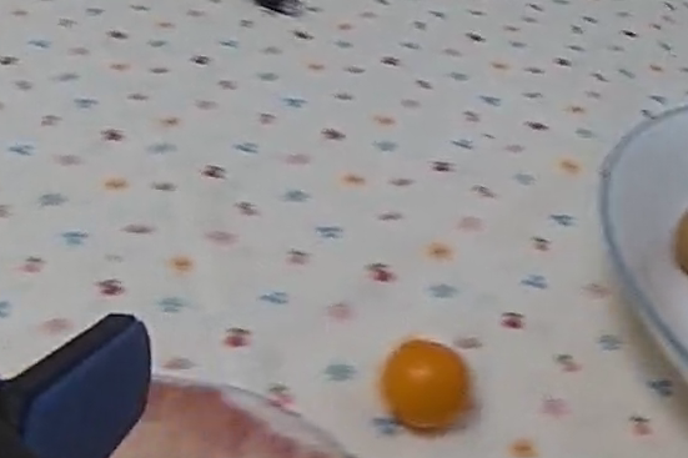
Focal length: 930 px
Tell me how wide the loose kumquat is.
(A) 5.1 cm
(B) 2.5 cm
-> (B)
Can you tell how far the loose kumquat is from the camera?
(A) 49.6 cm
(B) 99.6 cm
(C) 24.7 cm
-> (C)
